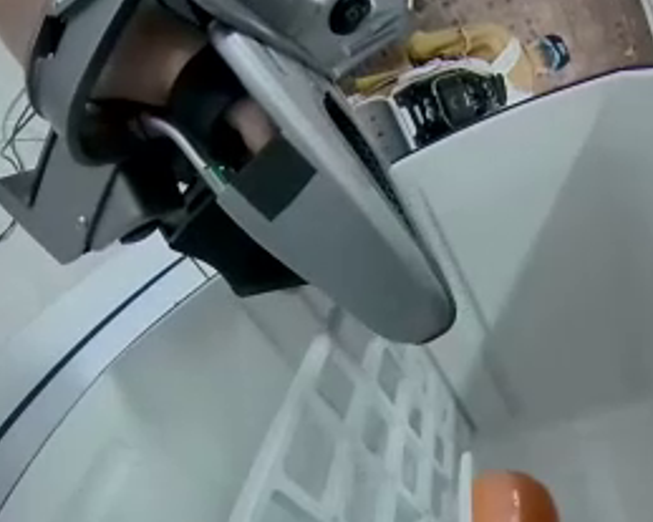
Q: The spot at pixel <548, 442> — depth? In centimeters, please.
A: Approximately 20.1 cm.
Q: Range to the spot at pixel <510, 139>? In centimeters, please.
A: Approximately 17.4 cm.
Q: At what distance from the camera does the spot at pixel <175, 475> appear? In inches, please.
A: Approximately 11.6 in.
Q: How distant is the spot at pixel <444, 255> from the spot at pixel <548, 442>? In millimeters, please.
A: Approximately 145 mm.
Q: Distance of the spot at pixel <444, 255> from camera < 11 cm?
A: No.
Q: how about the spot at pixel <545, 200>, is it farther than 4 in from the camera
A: Yes.
